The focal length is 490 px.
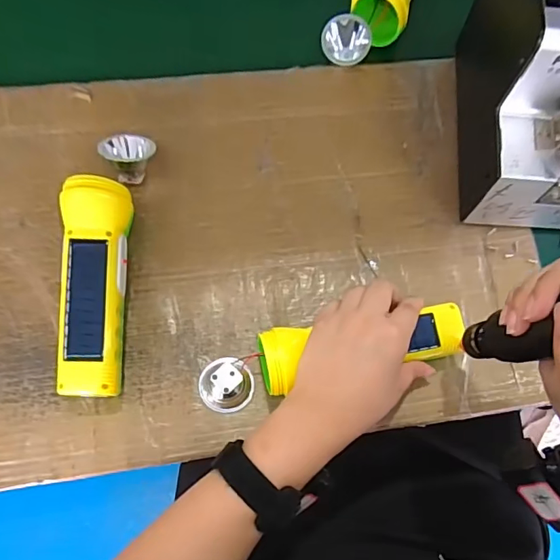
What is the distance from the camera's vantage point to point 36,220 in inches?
17.29

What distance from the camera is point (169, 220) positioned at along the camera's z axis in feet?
1.45

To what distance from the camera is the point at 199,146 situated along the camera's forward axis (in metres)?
0.47

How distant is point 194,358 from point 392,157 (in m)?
0.25

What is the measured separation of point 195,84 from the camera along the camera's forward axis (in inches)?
19.12

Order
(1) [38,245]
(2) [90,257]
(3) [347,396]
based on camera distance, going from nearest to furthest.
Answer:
(3) [347,396]
(2) [90,257]
(1) [38,245]

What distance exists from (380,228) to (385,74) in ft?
0.49

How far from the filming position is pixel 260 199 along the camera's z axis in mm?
453

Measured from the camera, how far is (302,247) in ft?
1.44

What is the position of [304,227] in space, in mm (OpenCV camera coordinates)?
(23, -42, 445)

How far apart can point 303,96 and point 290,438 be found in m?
0.32

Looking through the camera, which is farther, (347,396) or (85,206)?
(85,206)

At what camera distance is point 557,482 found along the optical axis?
303 mm

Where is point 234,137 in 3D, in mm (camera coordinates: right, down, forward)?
(-38, -121, 472)

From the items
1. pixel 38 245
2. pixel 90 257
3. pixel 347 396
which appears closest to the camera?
pixel 347 396

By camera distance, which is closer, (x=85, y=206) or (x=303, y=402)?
(x=303, y=402)

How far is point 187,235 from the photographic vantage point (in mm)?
439

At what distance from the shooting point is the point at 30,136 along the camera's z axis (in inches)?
18.42

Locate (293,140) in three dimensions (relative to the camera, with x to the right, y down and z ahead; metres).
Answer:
(0.015, -0.120, 0.470)

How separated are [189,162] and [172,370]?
0.606 feet

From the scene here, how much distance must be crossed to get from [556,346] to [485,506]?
32.2 cm

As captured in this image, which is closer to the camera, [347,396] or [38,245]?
[347,396]

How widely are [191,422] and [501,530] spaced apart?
0.34m
